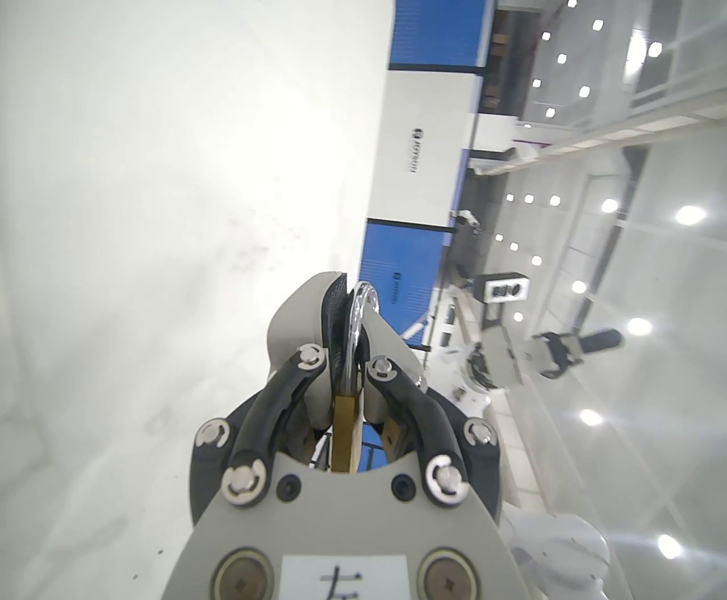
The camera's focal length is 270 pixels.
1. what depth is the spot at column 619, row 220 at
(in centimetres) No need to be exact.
411 centimetres.
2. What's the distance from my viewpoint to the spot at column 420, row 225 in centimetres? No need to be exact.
292 centimetres.
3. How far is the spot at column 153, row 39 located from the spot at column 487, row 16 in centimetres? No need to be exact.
325 centimetres.
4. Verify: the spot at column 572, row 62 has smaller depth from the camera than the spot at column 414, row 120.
No.
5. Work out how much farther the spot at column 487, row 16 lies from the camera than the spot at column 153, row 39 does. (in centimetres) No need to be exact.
198 centimetres.
